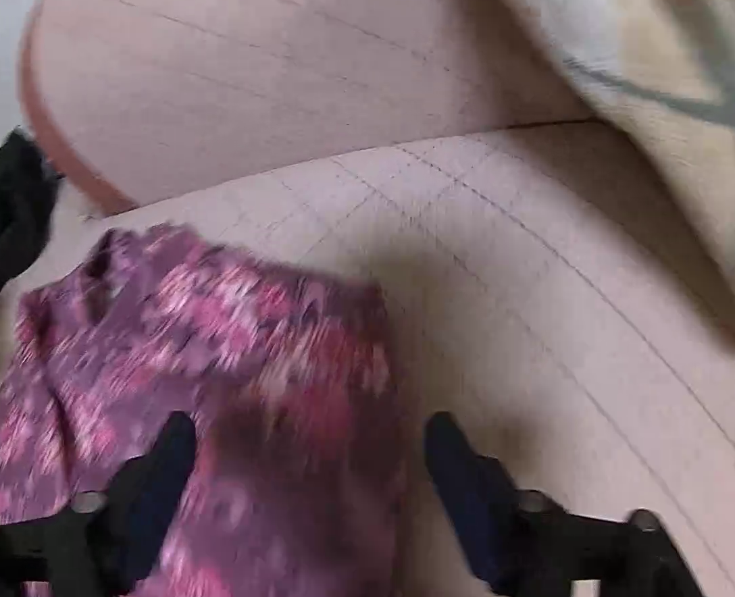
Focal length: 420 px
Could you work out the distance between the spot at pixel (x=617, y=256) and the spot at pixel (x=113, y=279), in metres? approx. 0.343 metres
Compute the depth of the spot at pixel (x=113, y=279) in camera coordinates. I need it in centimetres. approx. 28.1 centimetres
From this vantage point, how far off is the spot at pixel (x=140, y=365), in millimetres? approx. 245 millimetres
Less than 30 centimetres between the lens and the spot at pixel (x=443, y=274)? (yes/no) yes
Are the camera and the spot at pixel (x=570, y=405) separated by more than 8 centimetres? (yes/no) yes
